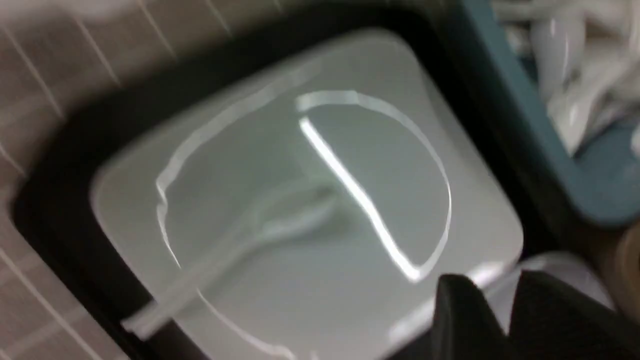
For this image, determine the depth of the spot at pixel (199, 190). Looks like 0.303 metres.
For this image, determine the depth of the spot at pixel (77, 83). Looks like 0.290 metres.
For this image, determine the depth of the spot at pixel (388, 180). Looks like 0.339 metres.
